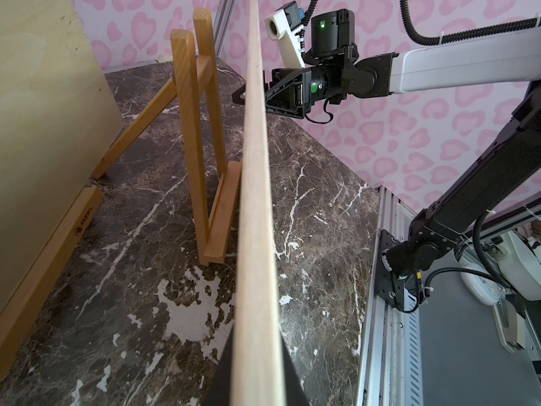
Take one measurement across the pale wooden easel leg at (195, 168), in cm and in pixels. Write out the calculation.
True span ~ 26.2 cm
Opposite edges: (181, 30), (205, 265)
Apparent span = sqrt((205 - 181)**2 + (265 - 30)**2) = 236 px
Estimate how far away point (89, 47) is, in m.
0.28
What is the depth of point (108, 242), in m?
0.31
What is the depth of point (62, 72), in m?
0.25
